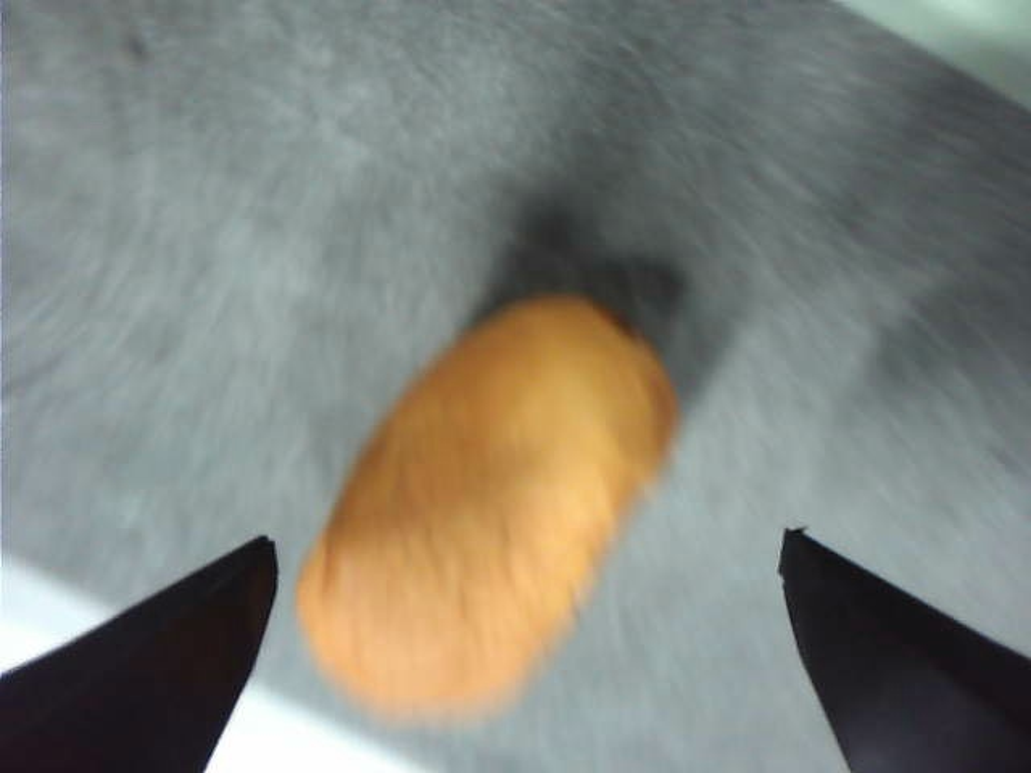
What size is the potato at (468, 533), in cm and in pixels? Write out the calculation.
Actual size ~ 8.8 cm
Edges: (367, 704), (602, 310)
Size in the image = sqrt((602 - 367)**2 + (704 - 310)**2) = 459 px
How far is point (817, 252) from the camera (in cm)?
14.6
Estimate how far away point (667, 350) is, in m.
0.157
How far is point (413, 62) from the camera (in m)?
0.145
